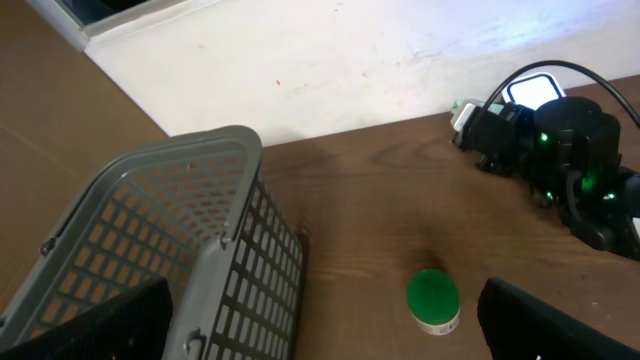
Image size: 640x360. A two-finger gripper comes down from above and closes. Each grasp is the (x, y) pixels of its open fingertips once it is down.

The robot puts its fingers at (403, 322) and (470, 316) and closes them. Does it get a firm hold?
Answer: Yes

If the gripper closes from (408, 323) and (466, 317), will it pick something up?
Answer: Yes

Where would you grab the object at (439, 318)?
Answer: [[402, 307], [466, 297]]

